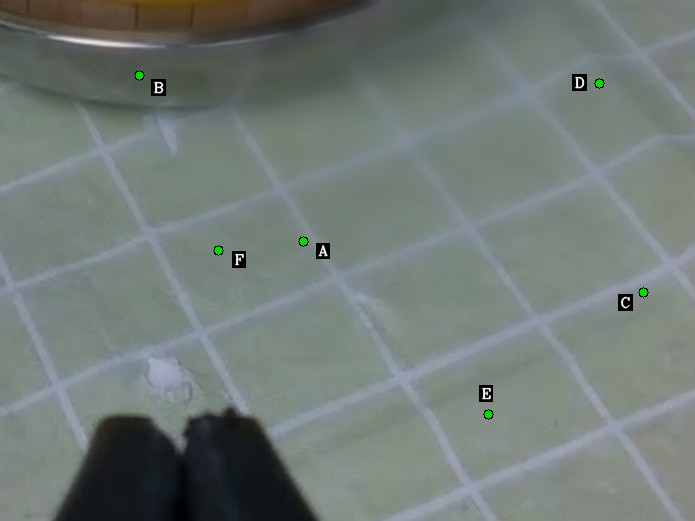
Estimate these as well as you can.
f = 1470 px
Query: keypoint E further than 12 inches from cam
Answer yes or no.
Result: yes
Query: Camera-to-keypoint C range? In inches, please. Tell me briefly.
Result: 18.7 inches.
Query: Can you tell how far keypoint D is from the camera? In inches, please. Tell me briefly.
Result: It's about 20.6 inches away.
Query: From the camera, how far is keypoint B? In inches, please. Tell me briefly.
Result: About 17.9 inches from the camera.
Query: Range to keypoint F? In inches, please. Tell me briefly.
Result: Around 18.5 inches.
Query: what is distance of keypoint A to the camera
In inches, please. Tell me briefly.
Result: 18.7 inches from the camera.
